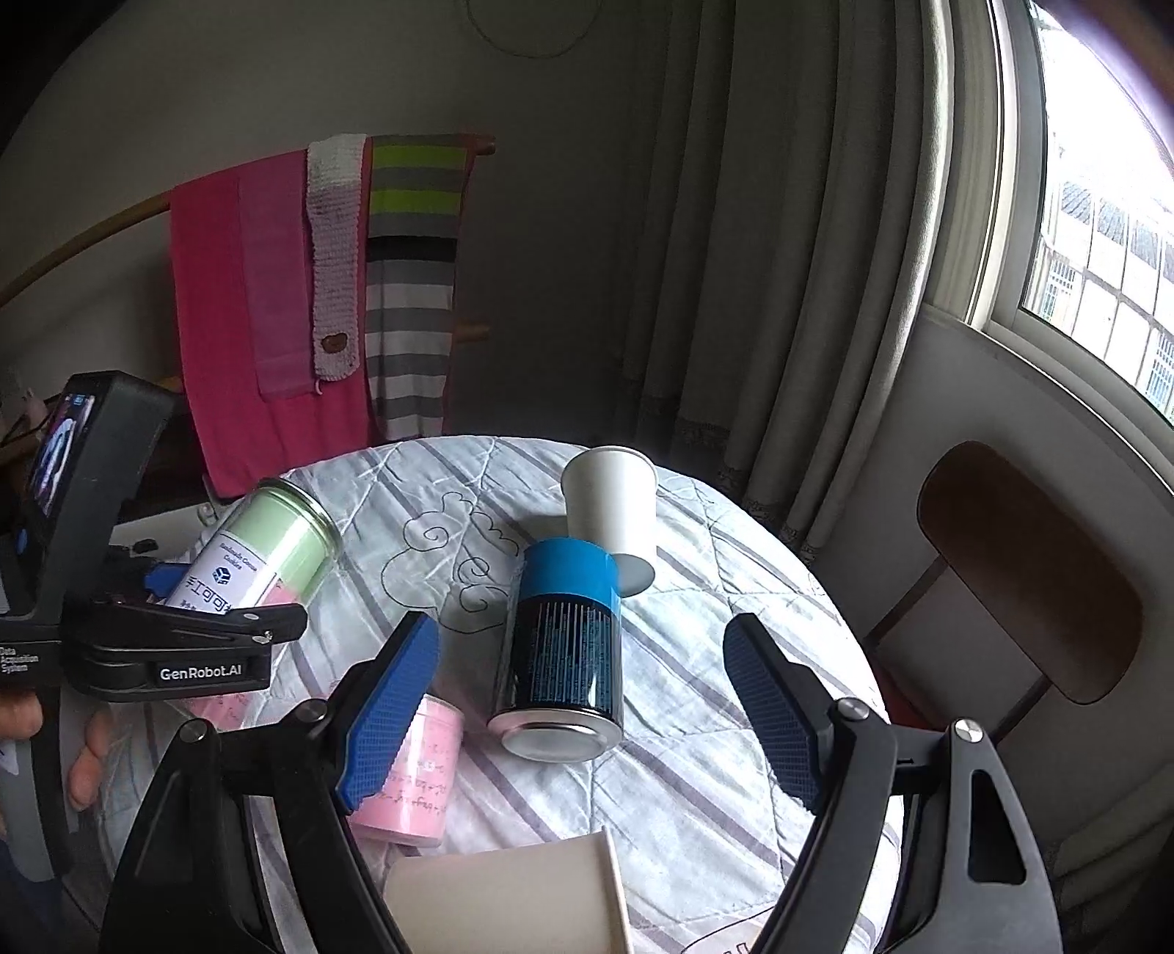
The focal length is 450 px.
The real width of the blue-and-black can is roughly 5.8 centimeters.
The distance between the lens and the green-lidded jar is 18.8 centimeters.
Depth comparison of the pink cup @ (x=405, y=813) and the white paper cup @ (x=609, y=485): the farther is the white paper cup.
